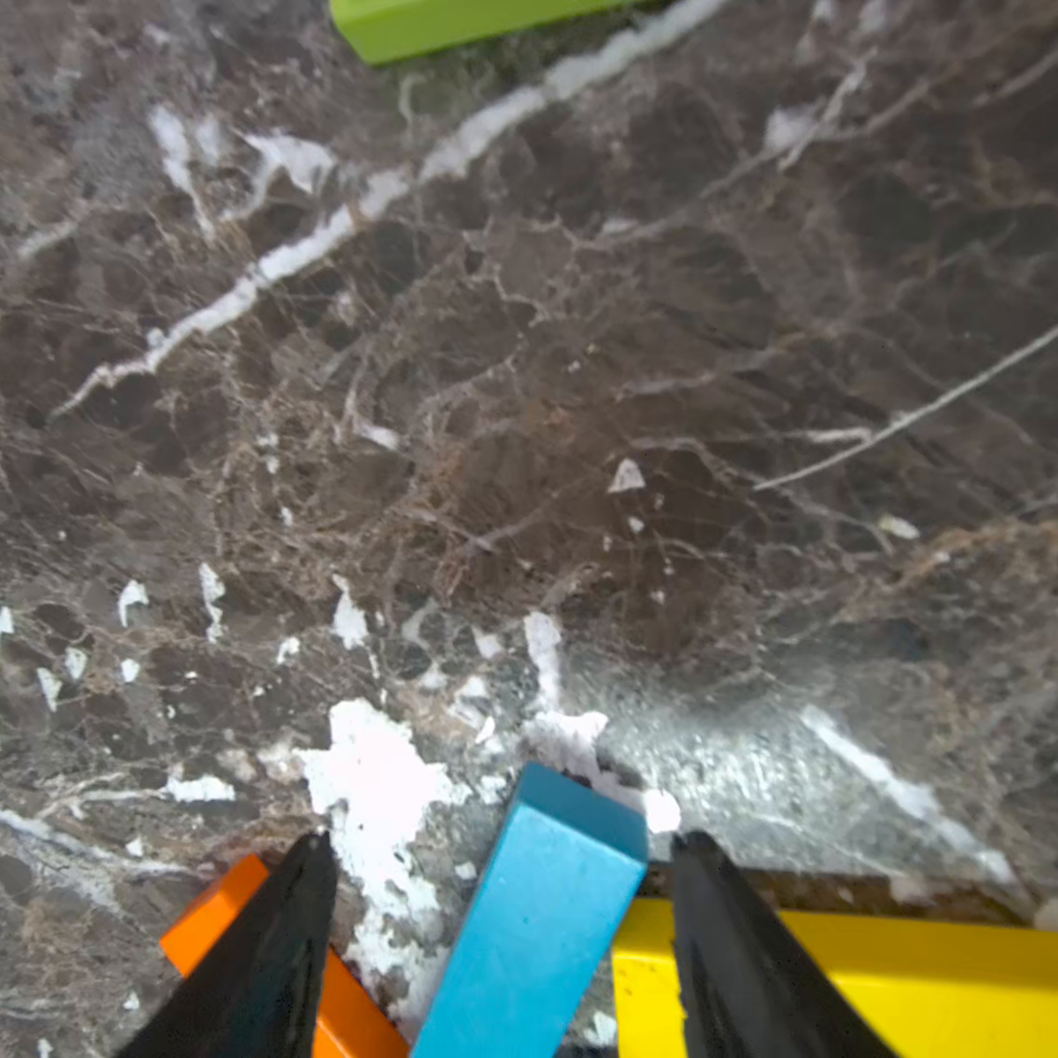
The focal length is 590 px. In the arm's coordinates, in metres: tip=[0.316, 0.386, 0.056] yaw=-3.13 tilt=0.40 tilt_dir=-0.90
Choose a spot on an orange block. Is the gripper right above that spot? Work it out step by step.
Orange block: at (355, 1016)
Where the gripper would land: (546, 750)
Gap right in the picture ≈ -0.049 m
Gap up in the picture ≈ -0.075 m
Picture right, in the arm's axes = (cos(yaw), sin(yaw)) = (cos(-3.13), sin(-3.13)) = (-1.000, -0.012)
Picture up, in the arm's axes = (-sin(yaw), cos(yaw)) = (0.012, -1.000)
Move = gap right × picture right + gap up × picture up = -0.049 × (-1.000, -0.012) + (-0.075) × (0.012, -1.000) = (0.048, 0.076) m
Target = tip + move = (0.316, 0.386) + (0.048, 0.076) = (0.364, 0.462) m
Length of the move = √(0.048² + 0.076²) = 0.090 m
Lined up (within 0.02 m)? 0.090 ≥ 0.02, so no
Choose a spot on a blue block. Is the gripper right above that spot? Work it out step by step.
Blue block: at (567, 868)
Where the gripper would land: (546, 750)
Gap right in the picture ≈ 0.007 m
Gap up in the picture ≈ -0.017 m
Picture right, in the arm's axes = (cos(yaw), sin(yaw)) = (cos(-3.13), sin(-3.13)) = (-1.000, -0.012)
Picture up, in the arm's axes = (-sin(yaw), cos(yaw)) = (0.012, -1.000)
Move = gap right × picture right + gap up × picture up = 0.007 × (-1.000, -0.012) + (-0.017) × (0.012, -1.000) = (-0.007, 0.017) m
Target = tip + move = (0.316, 0.386) + (-0.007, 0.017) = (0.309, 0.403) m
Length of the move = √((-0.007)² + 0.017²) = 0.018 m
Lined up (within 0.02 m)? 0.018 < 0.02, so yes
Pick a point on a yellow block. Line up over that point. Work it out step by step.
Yellow block: at (955, 989)
Where the gripper would land: (546, 750)
Gap right in the picture ≈ 0.079 m
Gap up in the picture ≈ -0.030 m
Picture right, in the arm's axes = (cos(yaw), sin(yaw)) = (cos(-3.13), sin(-3.13)) = (-1.000, -0.012)
Picture up, in the arm's axes = (-sin(yaw), cos(yaw)) = (0.012, -1.000)
Move = gap right × picture right + gap up × picture up = 0.079 × (-1.000, -0.012) + (-0.030) × (0.012, -1.000) = (-0.079, 0.029) m
Target = tip + move = (0.316, 0.386) + (-0.079, 0.029) = (0.237, 0.415) m
Length of the move = √((-0.079)² + 0.029²) = 0.084 m
Lined up already (within 0.02 m)? 0.084 ≥ 0.02, so no
